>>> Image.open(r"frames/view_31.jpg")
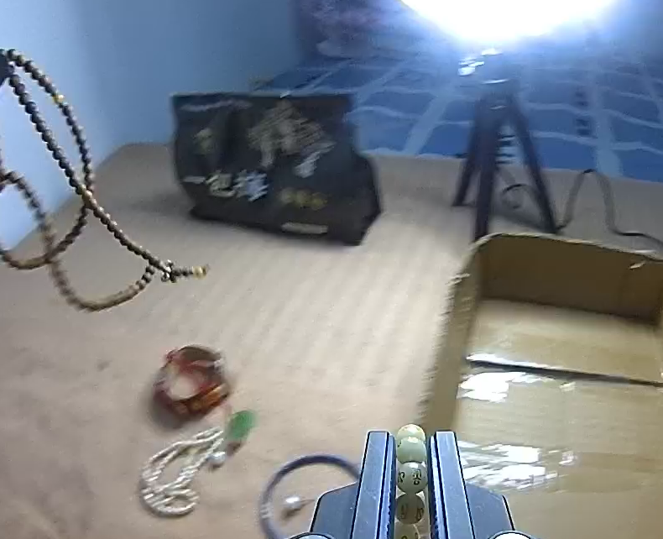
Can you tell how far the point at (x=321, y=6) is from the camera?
Approximately 115 cm.
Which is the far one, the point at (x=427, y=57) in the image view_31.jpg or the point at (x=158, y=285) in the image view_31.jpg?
The point at (x=427, y=57) in the image view_31.jpg is deeper.
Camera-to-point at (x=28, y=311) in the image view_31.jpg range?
Close to 50 cm.
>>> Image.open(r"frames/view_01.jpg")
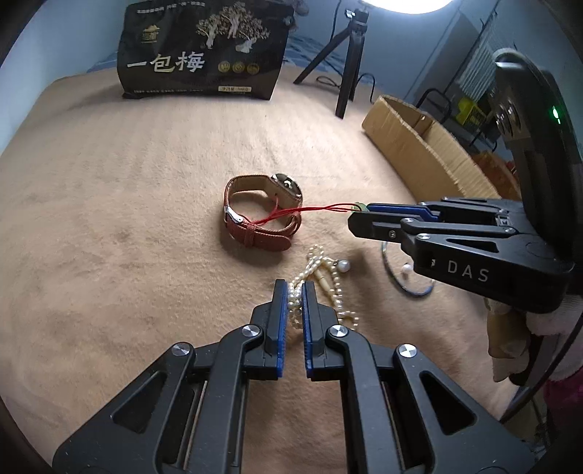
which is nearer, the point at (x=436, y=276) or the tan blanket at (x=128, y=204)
It looks like the point at (x=436, y=276) is nearer.
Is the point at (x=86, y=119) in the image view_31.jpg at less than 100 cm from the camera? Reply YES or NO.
YES.
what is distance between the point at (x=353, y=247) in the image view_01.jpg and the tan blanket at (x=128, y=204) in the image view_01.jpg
approx 18 cm
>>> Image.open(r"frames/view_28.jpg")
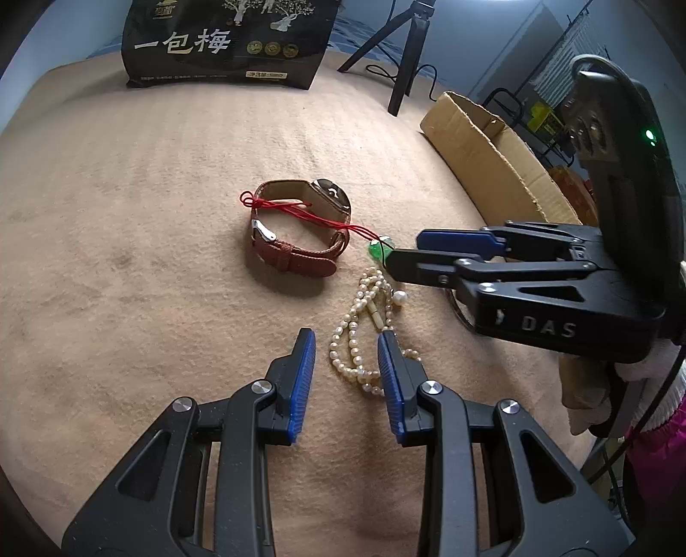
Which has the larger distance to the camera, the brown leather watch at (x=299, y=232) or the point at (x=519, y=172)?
The farther one is the point at (x=519, y=172).
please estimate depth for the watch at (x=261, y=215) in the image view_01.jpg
17 cm from the camera.
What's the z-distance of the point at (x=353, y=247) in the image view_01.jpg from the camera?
18 cm or so.
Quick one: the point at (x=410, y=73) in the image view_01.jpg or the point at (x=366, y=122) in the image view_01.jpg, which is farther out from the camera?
The point at (x=410, y=73) in the image view_01.jpg is farther.
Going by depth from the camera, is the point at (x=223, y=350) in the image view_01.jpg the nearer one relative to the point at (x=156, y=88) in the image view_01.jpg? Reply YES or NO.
YES.
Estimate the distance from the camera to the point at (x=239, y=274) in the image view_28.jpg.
Around 13 cm.
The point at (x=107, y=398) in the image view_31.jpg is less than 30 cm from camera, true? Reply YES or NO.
NO.
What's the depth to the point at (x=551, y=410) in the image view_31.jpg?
That's 31 cm.
